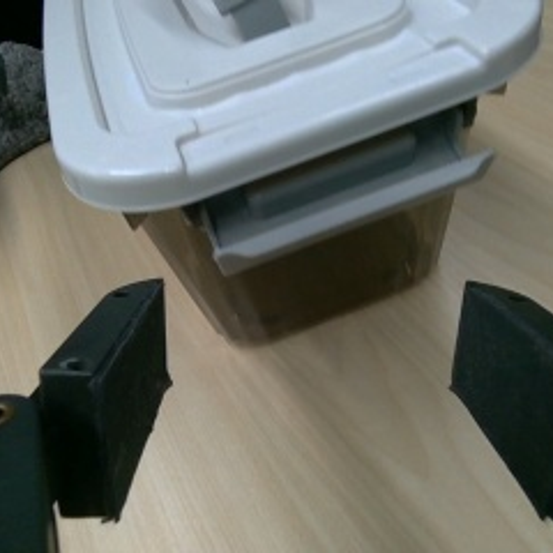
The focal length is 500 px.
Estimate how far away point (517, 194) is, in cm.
28.5
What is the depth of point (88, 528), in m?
0.21
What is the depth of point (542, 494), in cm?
7.4
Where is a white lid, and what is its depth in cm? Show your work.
Position in the image: (192, 109)
Edge pixels: (49, 105), (448, 105)
Span in pixels = 448 - 49 = 399 px
Actual span ≈ 13.2 cm
Distance from the camera = focal length × actual span / span in pixels = 500 × 13.2 / 399 = 16.5 cm
